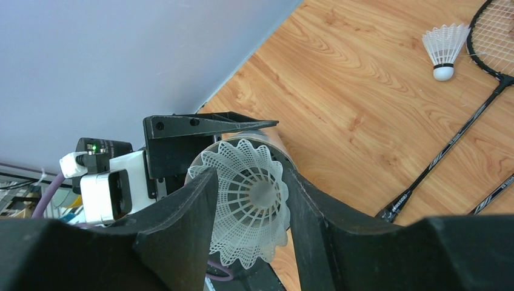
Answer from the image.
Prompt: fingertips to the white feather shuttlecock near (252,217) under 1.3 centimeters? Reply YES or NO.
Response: NO

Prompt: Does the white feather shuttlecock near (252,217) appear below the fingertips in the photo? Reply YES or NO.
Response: YES

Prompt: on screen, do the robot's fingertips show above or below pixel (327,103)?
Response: below

